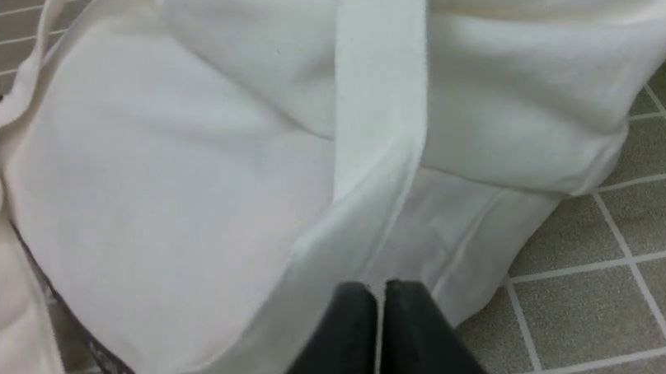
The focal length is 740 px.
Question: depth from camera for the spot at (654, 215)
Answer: About 12 inches from the camera.

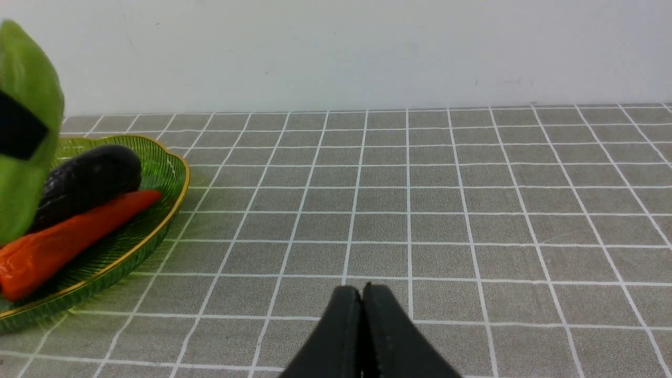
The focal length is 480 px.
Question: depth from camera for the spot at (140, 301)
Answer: About 13 inches from the camera.

